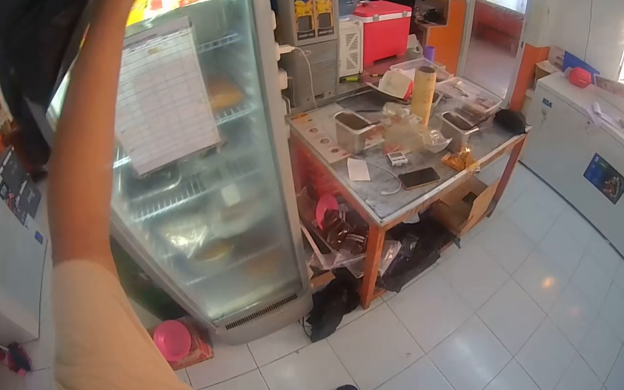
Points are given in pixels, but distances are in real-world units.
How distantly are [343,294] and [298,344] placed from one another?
0.38m

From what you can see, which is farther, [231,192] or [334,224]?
[334,224]

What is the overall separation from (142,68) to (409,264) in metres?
1.54

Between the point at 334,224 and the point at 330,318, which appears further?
the point at 334,224

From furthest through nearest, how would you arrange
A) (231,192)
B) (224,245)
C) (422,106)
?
(422,106), (224,245), (231,192)

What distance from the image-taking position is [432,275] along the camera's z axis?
154.6cm

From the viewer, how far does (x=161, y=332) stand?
1201 millimetres

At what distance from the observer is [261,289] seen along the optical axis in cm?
124.8

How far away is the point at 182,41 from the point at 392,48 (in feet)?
5.76

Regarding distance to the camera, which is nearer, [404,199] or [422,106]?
[404,199]

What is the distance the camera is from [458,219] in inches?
66.48

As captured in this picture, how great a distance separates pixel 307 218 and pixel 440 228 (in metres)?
0.81

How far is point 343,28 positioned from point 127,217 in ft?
4.80

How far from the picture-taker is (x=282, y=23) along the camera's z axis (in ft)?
3.69

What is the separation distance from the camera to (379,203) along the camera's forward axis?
1.01m

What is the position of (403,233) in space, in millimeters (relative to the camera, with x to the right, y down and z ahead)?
(545, 232, 1672)

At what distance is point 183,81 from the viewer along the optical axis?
503mm

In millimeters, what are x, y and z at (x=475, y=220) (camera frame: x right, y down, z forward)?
(1034, 174, 1637)

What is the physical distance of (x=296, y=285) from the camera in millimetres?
1265

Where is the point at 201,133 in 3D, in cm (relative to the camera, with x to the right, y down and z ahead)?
(-24.5, -13.3, 60.3)

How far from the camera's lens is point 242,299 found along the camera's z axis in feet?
3.97

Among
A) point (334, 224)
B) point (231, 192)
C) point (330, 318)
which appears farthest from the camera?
point (334, 224)

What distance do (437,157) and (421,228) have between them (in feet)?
2.00
